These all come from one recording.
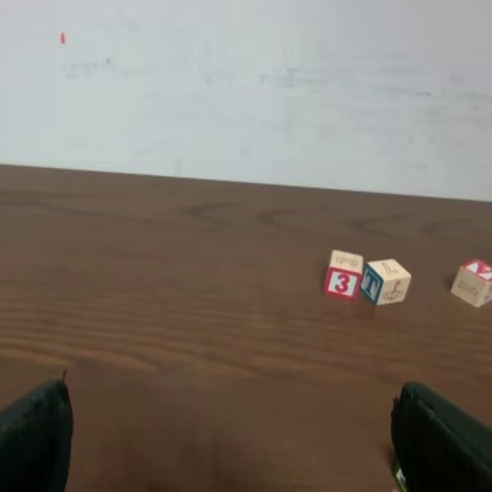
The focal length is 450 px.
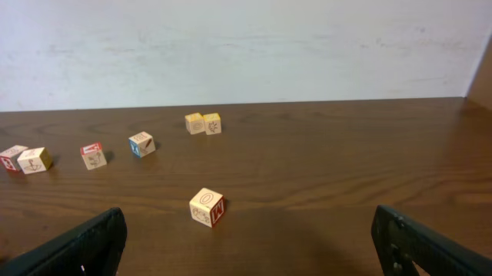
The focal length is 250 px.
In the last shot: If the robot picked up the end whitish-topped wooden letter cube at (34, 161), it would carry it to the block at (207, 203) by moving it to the right in the frame.
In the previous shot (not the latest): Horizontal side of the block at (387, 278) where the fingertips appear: left
